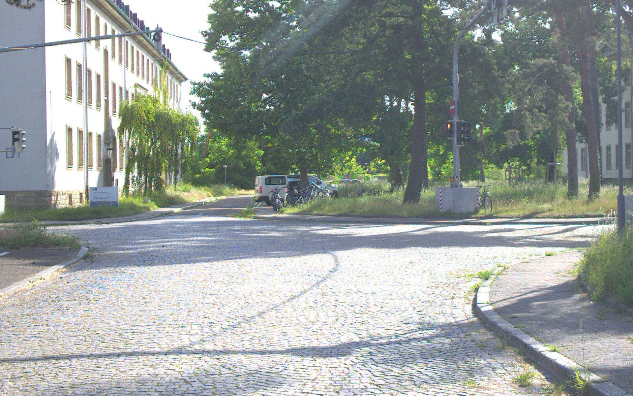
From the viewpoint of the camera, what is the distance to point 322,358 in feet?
32.0

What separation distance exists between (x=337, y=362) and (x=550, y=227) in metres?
24.2

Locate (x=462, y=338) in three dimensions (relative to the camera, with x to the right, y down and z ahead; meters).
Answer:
(1.48, 1.43, 11.26)

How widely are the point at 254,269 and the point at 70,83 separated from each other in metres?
37.9

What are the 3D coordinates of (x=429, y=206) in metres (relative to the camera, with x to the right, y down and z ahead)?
(4.81, 0.50, 47.21)

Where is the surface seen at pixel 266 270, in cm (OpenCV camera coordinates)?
(-79, 125, 1846)

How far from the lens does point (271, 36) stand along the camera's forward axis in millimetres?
60520

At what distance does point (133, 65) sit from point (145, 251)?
53134 mm

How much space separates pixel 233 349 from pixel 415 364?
5.75 feet

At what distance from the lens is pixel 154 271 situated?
736 inches

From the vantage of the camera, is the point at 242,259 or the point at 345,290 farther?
the point at 242,259

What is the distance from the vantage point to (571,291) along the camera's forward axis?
14492 millimetres

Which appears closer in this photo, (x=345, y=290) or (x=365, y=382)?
(x=365, y=382)

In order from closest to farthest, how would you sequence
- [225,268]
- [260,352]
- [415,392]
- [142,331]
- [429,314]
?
[415,392] → [260,352] → [142,331] → [429,314] → [225,268]

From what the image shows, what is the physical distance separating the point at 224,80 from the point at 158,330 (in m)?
50.6

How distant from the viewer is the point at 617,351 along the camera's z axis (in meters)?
9.46

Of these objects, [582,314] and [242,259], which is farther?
[242,259]

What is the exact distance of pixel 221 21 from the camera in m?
59.4

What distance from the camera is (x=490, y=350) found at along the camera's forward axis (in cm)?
1034

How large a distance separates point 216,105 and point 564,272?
43.6m

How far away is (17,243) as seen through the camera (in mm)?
23742

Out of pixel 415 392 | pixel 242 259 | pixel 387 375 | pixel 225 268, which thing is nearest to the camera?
pixel 415 392

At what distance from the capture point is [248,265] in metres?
19.8
